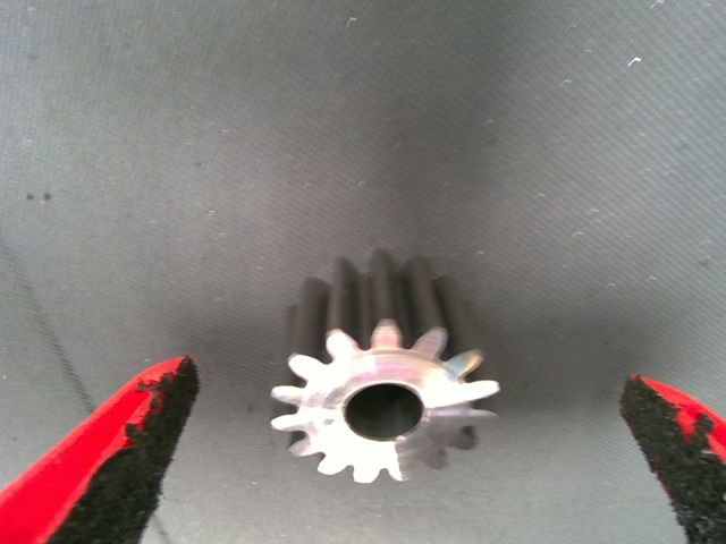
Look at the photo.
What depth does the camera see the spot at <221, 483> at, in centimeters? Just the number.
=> 12.9
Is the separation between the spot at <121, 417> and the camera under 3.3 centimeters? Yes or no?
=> No
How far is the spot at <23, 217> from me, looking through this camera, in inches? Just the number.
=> 3.3
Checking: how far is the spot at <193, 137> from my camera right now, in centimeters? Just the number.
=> 7.7
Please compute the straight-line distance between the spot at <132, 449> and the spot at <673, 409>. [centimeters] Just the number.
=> 9.4
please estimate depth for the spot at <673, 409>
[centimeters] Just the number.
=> 8.0
